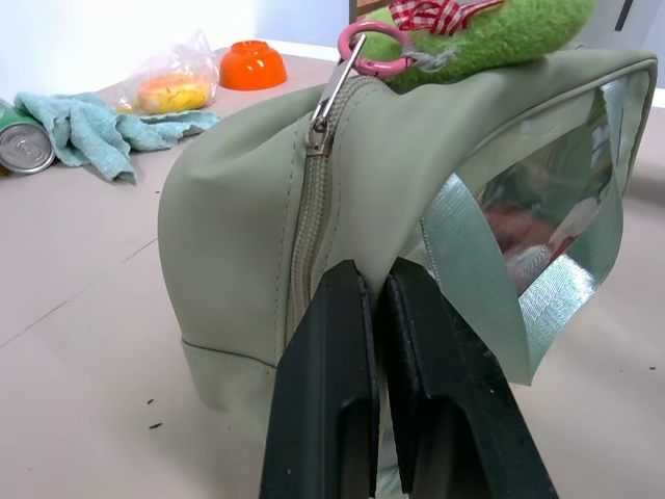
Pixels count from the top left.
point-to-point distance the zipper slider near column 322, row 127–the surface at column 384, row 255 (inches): 1.5
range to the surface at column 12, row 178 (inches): 16.3
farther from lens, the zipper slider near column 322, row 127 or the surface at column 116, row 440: surface at column 116, row 440
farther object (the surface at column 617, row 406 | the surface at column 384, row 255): surface at column 617, row 406
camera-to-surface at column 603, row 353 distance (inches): 8.8
